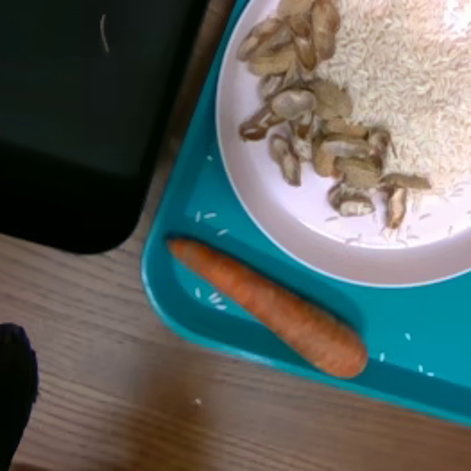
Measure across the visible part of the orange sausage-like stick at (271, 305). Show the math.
Actual size ≈ 12.6 cm
Edge pixels: (173, 240), (365, 368)
Size in the image = sqrt((365 - 173)^2 + (368 - 240)^2) = 231 px
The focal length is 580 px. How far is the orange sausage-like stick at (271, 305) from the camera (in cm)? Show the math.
Depth = focal length * actual size / size in the image = 580 * 12.6 / 231 = 31.6 cm
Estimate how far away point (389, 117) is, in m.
0.287
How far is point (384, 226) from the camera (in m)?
0.317
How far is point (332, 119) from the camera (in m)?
0.281
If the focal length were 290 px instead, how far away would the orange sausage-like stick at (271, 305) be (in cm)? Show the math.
Depth = focal length * actual size / size in the image = 290 * 12.6 / 231 = 15.8 cm
